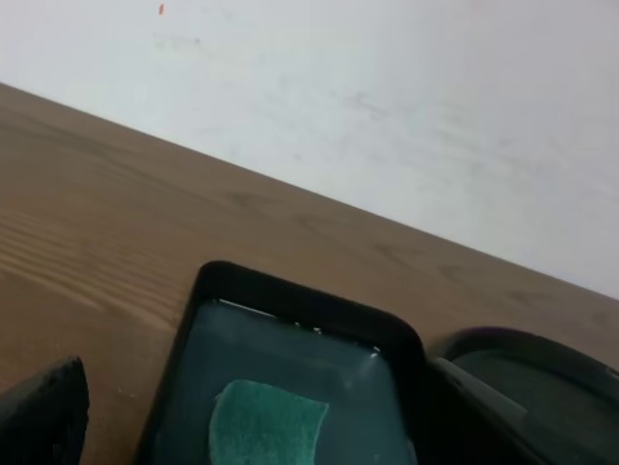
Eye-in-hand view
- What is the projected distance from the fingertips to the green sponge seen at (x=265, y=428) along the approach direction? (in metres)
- 0.096 metres.
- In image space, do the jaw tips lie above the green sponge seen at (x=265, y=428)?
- Yes.
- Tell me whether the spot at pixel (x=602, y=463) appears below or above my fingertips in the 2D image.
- Below.
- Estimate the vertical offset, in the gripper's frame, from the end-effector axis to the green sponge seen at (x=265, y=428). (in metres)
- 0.135 metres down.
